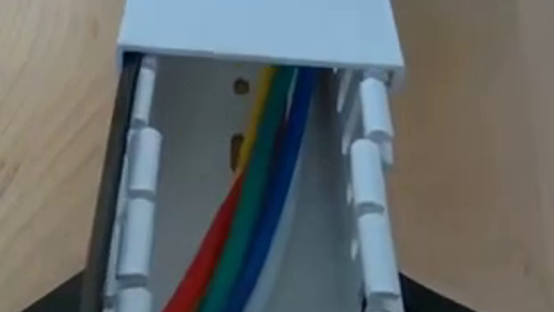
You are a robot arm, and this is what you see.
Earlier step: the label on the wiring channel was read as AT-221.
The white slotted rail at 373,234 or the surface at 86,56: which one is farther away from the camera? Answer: surface at 86,56
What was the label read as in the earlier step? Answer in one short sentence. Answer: The label was read as AT-221.
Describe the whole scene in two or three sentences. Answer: A whitish plastic channel with notched side walls lies on a light wooden surface. Red, yellow, green, blue and white wires run along inside it, and a flat white cover closes off its far end. Dark shapes show at the lower left and lower right beside the channel.
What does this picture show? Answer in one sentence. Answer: It shows a partly covered, pale plastic wiring channel with several colored wires running through it.
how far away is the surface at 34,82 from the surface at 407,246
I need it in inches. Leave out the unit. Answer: 4.5
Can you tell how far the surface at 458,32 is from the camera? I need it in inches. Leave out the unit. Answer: 8.1
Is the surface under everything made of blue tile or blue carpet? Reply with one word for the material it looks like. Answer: Wood
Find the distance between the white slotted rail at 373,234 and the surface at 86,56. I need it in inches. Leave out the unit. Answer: 4.8
